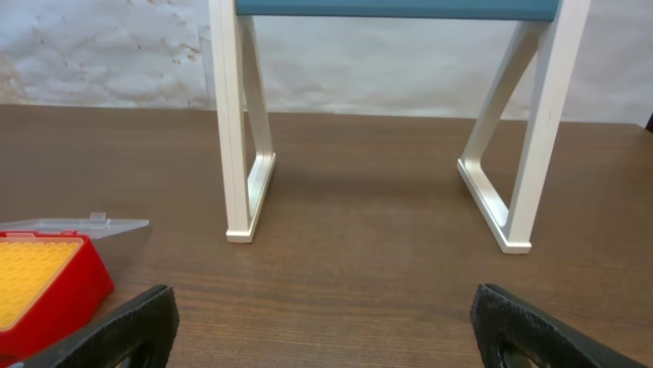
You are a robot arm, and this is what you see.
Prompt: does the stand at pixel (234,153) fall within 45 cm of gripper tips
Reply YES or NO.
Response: YES.

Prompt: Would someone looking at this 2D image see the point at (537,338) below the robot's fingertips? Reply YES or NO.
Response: YES.

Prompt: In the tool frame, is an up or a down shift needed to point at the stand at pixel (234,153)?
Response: down

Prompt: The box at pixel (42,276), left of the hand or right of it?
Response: left

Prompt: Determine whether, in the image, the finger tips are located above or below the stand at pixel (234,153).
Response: Below.

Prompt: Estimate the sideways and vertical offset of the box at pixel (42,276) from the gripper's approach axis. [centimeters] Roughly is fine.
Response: 21 left, then 10 down

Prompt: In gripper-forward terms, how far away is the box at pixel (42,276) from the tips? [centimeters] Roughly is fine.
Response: 10

